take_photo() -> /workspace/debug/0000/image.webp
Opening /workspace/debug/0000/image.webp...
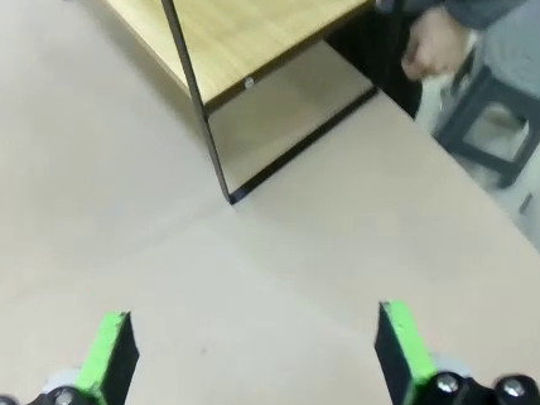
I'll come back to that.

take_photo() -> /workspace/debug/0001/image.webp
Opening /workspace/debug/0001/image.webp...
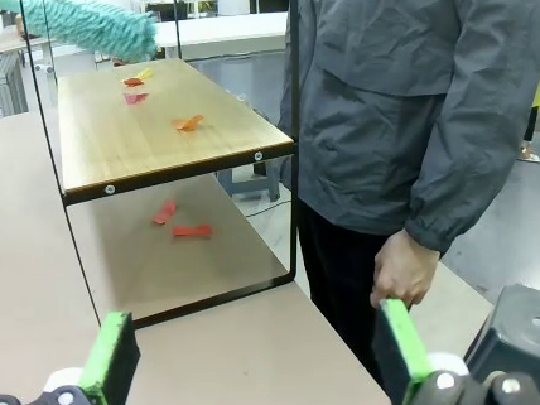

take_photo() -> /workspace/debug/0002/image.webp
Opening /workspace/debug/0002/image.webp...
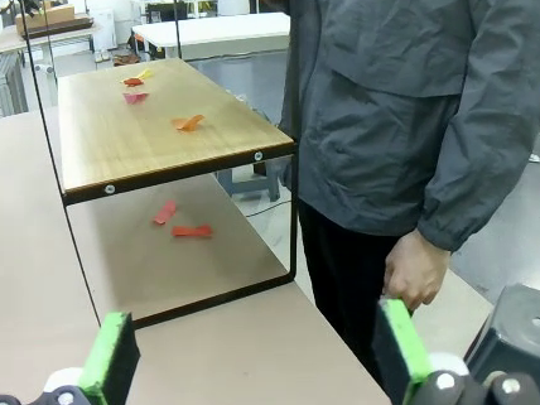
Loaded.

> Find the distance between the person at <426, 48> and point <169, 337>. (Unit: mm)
397mm
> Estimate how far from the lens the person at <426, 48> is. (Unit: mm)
452mm
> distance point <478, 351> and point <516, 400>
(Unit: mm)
1058mm
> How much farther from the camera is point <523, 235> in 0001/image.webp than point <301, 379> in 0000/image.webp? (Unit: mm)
1471mm
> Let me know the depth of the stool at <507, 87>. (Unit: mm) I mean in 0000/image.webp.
1001mm
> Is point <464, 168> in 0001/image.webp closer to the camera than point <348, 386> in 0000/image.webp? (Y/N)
N
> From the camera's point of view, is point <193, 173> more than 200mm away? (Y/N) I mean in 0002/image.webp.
Y
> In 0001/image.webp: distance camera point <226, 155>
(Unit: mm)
378mm
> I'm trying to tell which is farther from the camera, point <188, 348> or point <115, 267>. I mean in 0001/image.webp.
point <115, 267>
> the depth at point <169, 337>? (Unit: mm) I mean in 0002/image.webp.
414mm
